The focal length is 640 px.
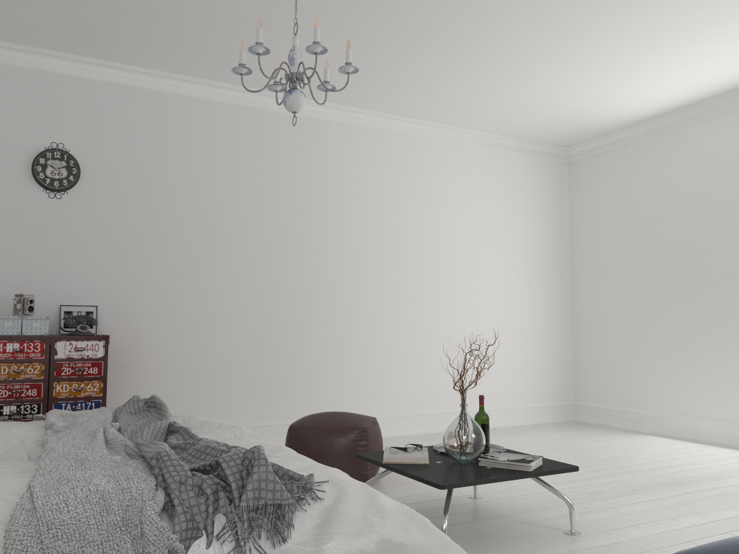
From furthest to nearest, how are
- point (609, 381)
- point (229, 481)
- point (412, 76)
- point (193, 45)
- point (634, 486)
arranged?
point (609, 381)
point (412, 76)
point (193, 45)
point (634, 486)
point (229, 481)

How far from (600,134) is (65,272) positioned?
5268 mm

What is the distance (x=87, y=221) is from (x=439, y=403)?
354 cm

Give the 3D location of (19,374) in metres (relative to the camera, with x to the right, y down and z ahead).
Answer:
(-2.35, 0.65, 4.30)

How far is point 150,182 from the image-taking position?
5073 millimetres

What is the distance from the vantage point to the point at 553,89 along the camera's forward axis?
17.9ft

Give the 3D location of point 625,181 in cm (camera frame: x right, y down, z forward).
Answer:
(262, -98, 655)

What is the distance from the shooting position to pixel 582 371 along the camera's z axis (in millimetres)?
6950

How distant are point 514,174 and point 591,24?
264 centimetres

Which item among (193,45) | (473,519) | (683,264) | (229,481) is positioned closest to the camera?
(229,481)

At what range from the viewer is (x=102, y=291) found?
15.9ft

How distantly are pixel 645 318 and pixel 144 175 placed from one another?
4.79m

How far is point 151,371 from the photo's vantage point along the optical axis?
497 centimetres

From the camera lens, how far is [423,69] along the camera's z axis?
5048 millimetres

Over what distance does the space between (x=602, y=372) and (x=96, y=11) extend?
5.63 metres

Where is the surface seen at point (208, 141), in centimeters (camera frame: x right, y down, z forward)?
(-134, -113, 532)

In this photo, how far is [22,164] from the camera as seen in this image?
465 centimetres

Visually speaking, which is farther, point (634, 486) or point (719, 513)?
point (634, 486)

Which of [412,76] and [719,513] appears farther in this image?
[412,76]

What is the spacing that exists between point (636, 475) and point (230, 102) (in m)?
4.25

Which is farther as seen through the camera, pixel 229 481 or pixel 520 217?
pixel 520 217

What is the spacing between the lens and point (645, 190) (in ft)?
20.8

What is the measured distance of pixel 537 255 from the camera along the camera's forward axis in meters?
6.95
